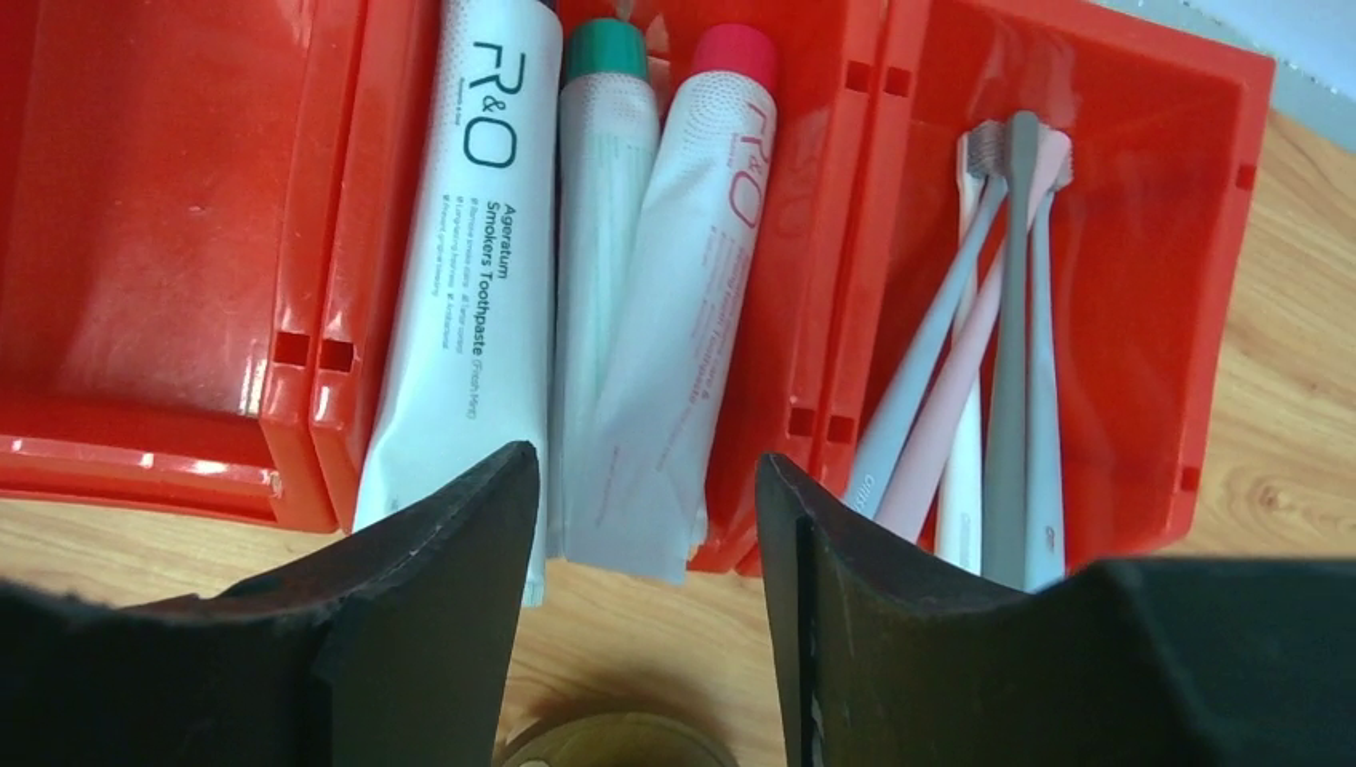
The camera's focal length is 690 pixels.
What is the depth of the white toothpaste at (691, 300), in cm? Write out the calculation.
Actual size ≈ 3.1 cm
Endpoints: (627, 286), (739, 311)
Apparent size = √((739 - 627)² + (311 - 286)²) = 115 px
Distance from the camera = focal length × actual size / apparent size = 690 × 3.1 / 115 = 18.6 cm
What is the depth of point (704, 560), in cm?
21.4
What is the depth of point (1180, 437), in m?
0.20
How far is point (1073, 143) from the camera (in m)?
0.24
